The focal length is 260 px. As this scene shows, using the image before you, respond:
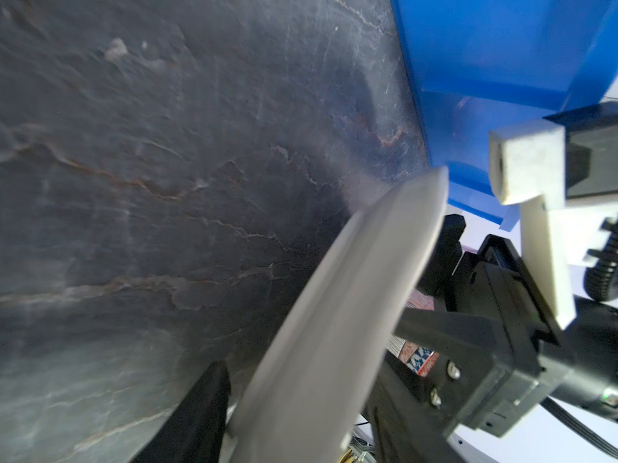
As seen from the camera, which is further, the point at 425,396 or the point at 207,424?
the point at 425,396

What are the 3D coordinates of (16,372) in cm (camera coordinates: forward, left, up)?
(7.5, 9.0, -4.0)

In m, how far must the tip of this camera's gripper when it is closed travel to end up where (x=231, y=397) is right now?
0.115

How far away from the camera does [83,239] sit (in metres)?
0.075

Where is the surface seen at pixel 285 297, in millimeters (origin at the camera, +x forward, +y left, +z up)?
(182, 17, -43)

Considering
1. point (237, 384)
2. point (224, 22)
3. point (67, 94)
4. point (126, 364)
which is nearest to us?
point (67, 94)

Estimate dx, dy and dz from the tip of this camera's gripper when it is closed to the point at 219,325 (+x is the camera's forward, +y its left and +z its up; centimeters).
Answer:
(4.6, 4.2, 0.1)

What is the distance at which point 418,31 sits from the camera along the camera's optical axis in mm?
142

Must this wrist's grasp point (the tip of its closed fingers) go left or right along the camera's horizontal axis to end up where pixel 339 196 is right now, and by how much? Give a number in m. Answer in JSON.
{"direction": "right", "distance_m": 0.027}

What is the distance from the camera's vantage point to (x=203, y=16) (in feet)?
0.250

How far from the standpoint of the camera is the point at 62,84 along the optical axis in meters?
0.059

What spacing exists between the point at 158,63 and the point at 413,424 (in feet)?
0.385

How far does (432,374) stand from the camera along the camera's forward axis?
0.139 m

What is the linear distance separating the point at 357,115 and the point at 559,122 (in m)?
0.091

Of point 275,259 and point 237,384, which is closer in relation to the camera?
point 275,259

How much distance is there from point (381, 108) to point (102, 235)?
0.170 m

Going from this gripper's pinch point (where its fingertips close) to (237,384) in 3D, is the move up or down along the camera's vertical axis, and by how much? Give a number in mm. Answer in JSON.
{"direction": "down", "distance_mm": 50}

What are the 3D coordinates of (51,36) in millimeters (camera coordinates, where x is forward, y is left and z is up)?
(55, 58, 41)

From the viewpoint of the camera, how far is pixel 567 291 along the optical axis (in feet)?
0.431

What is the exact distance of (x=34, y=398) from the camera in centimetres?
8.2

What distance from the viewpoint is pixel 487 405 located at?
11.9 centimetres

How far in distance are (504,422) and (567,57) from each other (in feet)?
0.505

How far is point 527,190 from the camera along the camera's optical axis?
0.121 meters

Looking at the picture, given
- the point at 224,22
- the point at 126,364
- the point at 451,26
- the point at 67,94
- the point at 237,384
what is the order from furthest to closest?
the point at 237,384 > the point at 451,26 > the point at 126,364 > the point at 224,22 > the point at 67,94

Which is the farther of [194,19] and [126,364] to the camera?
[126,364]

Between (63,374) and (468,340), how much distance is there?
0.156m

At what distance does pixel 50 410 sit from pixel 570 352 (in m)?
0.205
